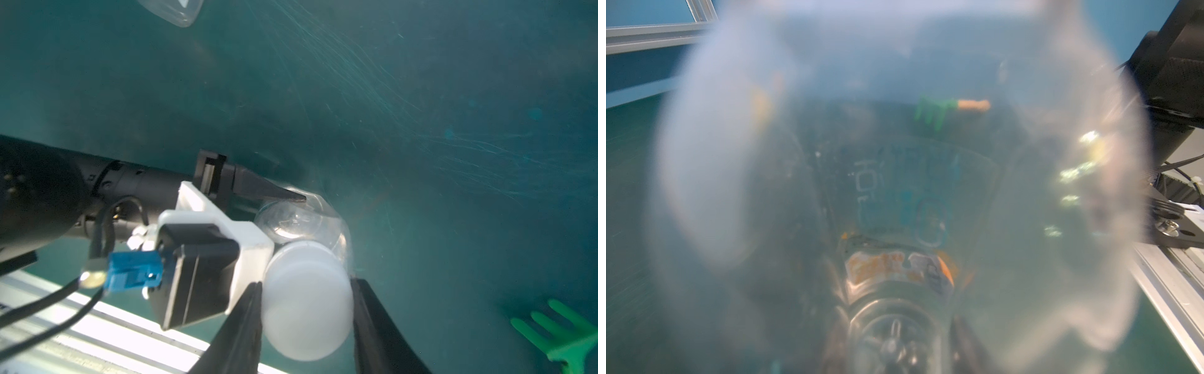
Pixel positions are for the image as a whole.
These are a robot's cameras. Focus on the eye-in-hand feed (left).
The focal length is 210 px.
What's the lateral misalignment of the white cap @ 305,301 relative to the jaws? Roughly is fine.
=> Right: 2 millimetres.
